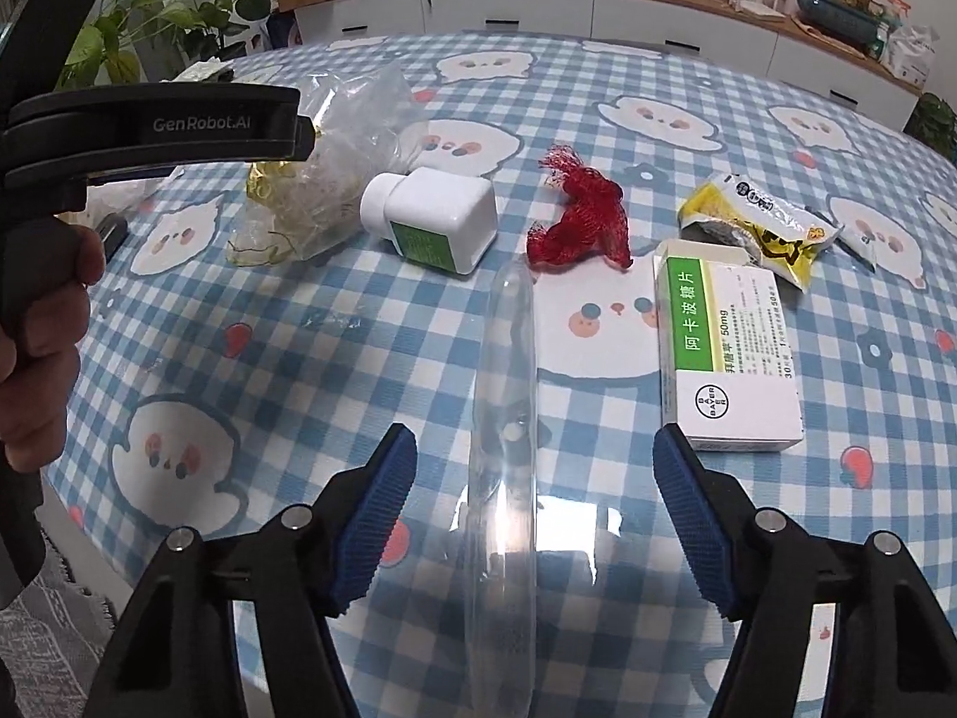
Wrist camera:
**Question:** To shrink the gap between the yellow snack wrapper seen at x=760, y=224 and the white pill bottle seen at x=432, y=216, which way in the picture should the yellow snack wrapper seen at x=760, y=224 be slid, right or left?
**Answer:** left

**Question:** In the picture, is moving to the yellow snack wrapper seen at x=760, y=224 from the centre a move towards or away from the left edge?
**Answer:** away from

